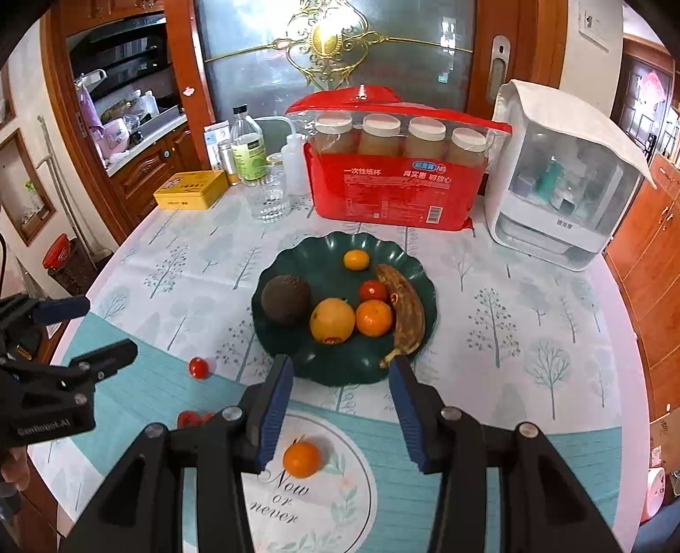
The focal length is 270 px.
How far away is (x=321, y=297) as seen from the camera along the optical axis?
0.371 meters

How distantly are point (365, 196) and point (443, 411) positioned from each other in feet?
1.291

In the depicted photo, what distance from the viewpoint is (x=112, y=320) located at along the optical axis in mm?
360

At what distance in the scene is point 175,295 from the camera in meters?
0.389

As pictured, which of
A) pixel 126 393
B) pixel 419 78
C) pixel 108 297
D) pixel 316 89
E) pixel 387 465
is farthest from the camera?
pixel 316 89

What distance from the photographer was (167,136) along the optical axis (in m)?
1.224

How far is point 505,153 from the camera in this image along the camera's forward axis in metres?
0.347

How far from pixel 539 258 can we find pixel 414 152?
0.315m

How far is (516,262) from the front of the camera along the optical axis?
0.411 meters

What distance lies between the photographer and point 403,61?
0.410 m

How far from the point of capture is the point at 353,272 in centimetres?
39.6

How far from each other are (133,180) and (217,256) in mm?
1189

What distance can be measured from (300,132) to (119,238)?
1191 millimetres

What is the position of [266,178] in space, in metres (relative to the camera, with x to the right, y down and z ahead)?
(-0.162, -0.219, 0.562)

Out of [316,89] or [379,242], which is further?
[316,89]

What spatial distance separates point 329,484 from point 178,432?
23.3cm

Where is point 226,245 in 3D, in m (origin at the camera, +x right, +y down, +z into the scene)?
(-0.206, -0.058, 0.462)

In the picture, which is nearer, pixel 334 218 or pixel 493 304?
pixel 493 304

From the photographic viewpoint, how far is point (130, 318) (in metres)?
0.362

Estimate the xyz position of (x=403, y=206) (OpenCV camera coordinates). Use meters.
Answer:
(0.106, -0.118, 0.433)

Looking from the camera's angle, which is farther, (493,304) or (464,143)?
(493,304)

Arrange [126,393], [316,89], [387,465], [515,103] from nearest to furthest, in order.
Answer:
[387,465], [126,393], [515,103], [316,89]

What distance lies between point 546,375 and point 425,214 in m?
0.323
